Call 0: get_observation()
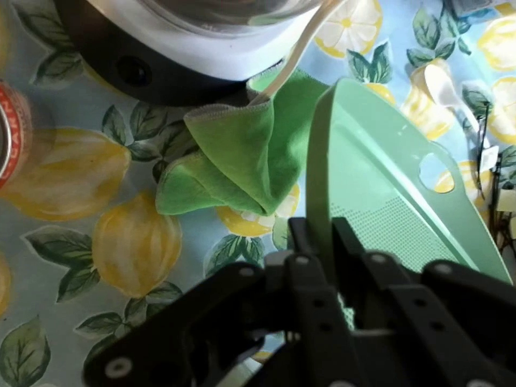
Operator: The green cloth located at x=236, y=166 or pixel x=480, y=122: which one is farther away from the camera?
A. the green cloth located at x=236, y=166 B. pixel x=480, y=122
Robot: B. pixel x=480, y=122
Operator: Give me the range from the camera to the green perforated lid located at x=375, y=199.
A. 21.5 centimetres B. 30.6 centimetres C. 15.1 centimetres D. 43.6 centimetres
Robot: A. 21.5 centimetres
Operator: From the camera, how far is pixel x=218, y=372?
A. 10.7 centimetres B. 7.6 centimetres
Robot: A. 10.7 centimetres
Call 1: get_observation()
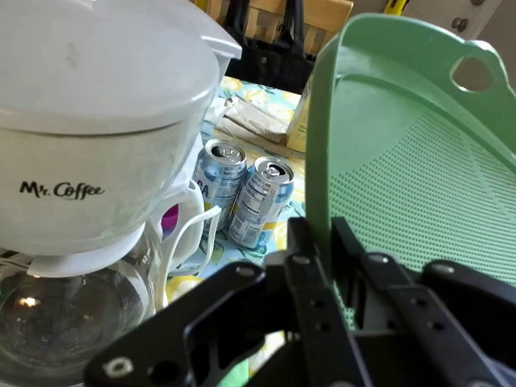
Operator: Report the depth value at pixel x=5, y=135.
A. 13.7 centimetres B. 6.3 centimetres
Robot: A. 13.7 centimetres
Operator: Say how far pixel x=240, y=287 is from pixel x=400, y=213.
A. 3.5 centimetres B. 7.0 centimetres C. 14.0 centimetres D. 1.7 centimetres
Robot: C. 14.0 centimetres
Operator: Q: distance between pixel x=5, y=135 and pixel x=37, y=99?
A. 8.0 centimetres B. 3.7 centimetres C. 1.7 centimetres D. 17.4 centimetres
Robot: C. 1.7 centimetres
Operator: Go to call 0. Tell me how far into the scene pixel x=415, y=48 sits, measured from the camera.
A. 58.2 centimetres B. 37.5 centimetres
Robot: B. 37.5 centimetres
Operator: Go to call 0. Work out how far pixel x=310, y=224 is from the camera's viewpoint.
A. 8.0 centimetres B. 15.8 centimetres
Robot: B. 15.8 centimetres
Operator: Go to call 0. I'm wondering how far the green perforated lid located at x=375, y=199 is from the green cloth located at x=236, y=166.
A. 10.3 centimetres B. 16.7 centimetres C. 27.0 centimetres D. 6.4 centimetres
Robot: A. 10.3 centimetres
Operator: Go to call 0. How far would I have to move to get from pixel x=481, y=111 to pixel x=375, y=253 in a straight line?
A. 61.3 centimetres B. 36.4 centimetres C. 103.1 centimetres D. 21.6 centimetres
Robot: B. 36.4 centimetres
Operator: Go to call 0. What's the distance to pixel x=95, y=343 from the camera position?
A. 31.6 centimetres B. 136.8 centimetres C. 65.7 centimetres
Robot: A. 31.6 centimetres
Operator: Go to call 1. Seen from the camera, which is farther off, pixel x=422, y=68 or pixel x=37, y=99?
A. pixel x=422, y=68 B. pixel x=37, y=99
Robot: A. pixel x=422, y=68
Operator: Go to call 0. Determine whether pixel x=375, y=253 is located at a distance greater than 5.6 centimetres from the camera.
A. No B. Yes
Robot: B. Yes
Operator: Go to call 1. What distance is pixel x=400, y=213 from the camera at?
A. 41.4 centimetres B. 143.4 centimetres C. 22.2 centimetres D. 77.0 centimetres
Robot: C. 22.2 centimetres
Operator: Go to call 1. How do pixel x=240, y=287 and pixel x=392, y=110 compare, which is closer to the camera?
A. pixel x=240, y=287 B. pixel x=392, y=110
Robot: A. pixel x=240, y=287
